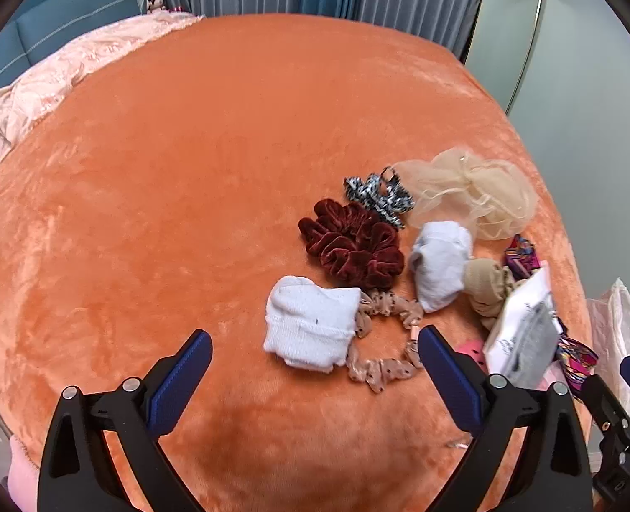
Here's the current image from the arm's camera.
What's the additional depth of the spot at <296, 43> compared with the spot at <301, 273>? Give it in m.
0.336
So which is further, the spot at <222, 93> or the spot at <426, 98>?
spot at <426, 98>
Which is the more distant of the spot at <223, 117> and the spot at <271, 354>?
spot at <223, 117>
